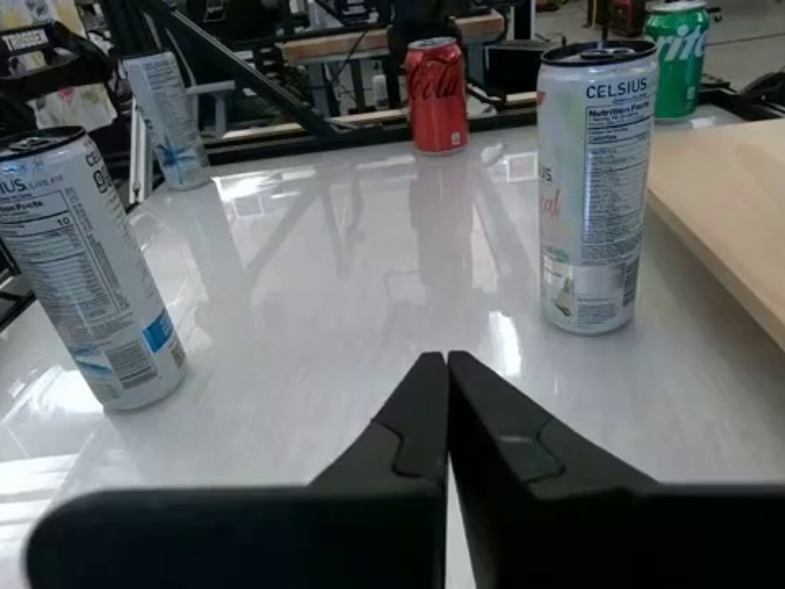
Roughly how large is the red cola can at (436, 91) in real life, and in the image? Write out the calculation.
Physical span ~ 12.7 cm
Opposite edges: (433, 38), (440, 152)
Span in the image = sqrt((440 - 433)**2 + (152 - 38)**2) = 114 px
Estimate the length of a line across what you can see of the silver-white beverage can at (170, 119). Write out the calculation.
Physical span ~ 5.5 cm
Opposite edges: (147, 127), (192, 112)
Span in the image = sqrt((192 - 147)**2 + (127 - 112)**2) = 47 px
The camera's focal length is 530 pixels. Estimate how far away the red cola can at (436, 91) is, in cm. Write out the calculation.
Depth = focal length * physical span / span in the image = 530 * 12.7 / 114 = 59.0 cm
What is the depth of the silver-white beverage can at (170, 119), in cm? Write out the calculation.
Depth = focal length * physical span / span in the image = 530 * 5.5 / 47 = 62.0 cm
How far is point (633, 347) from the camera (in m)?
0.303
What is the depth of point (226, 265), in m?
0.467
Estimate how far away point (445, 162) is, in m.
0.606
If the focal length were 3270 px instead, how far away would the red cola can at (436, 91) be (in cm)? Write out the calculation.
Depth = focal length * physical span / span in the image = 3270 * 12.7 / 114 = 364.3 cm
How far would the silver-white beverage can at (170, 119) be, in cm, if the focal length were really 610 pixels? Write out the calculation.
Depth = focal length * physical span / span in the image = 610 * 5.5 / 47 = 71.4 cm
